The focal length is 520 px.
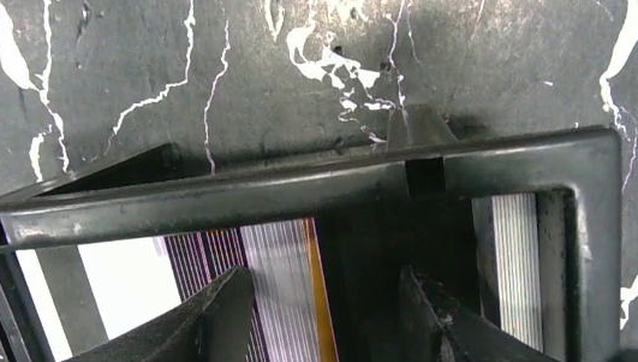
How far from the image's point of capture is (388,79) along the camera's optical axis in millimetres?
167

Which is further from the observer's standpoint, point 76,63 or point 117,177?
point 76,63

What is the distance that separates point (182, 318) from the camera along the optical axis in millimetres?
101

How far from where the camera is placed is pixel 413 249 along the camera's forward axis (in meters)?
0.135

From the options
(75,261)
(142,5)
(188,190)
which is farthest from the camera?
(142,5)

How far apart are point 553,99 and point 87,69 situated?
0.152 m

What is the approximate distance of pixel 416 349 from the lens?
0.108 meters

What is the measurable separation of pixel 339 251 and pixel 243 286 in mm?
26

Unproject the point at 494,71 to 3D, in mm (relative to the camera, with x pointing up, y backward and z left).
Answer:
(34, -162, -55)

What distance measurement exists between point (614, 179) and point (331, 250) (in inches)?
2.79

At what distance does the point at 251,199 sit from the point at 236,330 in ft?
0.129

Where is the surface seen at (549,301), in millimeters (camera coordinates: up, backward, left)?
(-26, -110, -51)

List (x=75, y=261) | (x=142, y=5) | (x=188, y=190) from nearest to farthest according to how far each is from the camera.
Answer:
(x=188, y=190), (x=75, y=261), (x=142, y=5)

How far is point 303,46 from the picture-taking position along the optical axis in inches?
6.63

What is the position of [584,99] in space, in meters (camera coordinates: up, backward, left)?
(0.026, -0.160, -0.083)

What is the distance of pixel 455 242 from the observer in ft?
0.431

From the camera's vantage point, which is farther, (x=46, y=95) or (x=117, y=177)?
(x=46, y=95)

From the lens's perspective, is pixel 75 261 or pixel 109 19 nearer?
pixel 75 261

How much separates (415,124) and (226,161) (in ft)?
0.233

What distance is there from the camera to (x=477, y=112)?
166 mm

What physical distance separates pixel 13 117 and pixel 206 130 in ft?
0.225

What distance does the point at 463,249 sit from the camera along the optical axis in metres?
0.131

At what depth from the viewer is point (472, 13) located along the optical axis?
0.522 ft
